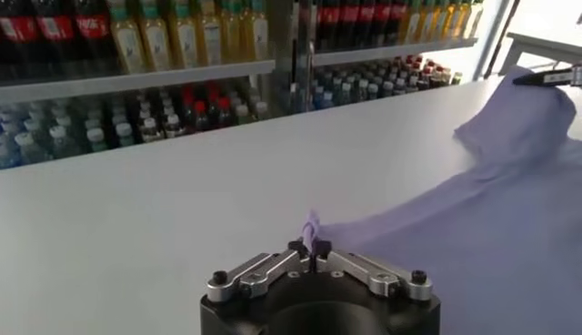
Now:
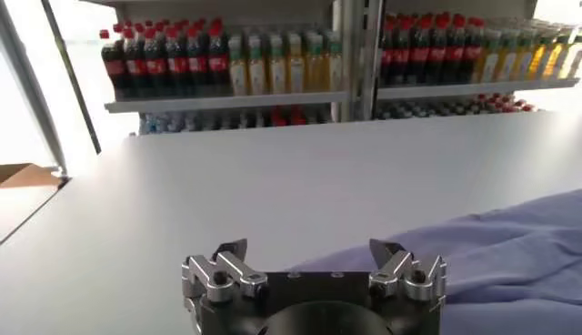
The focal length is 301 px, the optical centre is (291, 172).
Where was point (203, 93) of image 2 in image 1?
[77, 72]
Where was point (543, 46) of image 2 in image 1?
[453, 6]
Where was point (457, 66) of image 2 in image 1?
[385, 27]
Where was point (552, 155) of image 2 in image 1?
hidden
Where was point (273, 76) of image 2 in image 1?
[180, 43]
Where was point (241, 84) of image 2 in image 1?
[136, 56]
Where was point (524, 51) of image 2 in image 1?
[439, 11]
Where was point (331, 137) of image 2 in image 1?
[314, 138]
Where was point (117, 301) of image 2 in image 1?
out of view
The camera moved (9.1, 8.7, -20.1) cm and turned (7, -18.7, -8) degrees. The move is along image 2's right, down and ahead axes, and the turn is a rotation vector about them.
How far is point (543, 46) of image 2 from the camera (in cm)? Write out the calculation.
Same point in image 1: (453, 6)
Lens distortion: small
Without the rotation = (453, 6) rotated by (-7, 18.7, 8) degrees = (623, 48)
Shift in x = 623 − 543 = 80 px
Pixels from centre = 623 − 291 = 332 px
Depth = (focal length × move right − pixels from centre × move ahead) ÷ shift = (301 × 9.1 − 332 × (-20.1)) ÷ 80 = (2739.1 − (-6673.2)) ÷ 80 = 9412.3 ÷ 80 = 117.7 cm
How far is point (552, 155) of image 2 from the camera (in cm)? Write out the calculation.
Same point in image 1: hidden, so can't triangulate
Depth ≈ 51.5 cm
